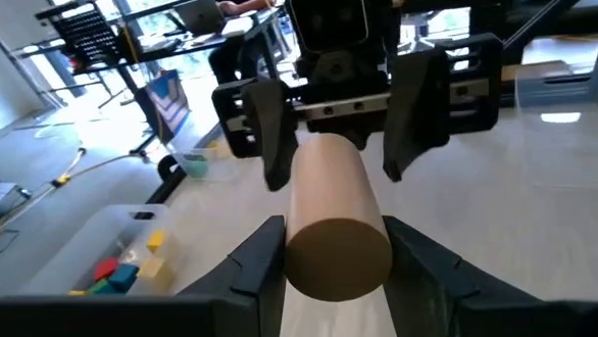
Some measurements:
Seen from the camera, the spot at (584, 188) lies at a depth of 416 mm.
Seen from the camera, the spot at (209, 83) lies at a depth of 3498 mm.
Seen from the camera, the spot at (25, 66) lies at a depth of 3962 mm.
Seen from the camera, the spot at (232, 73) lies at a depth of 2393 mm.
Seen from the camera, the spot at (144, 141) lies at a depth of 3022 mm.
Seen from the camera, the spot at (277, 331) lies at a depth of 88 mm.
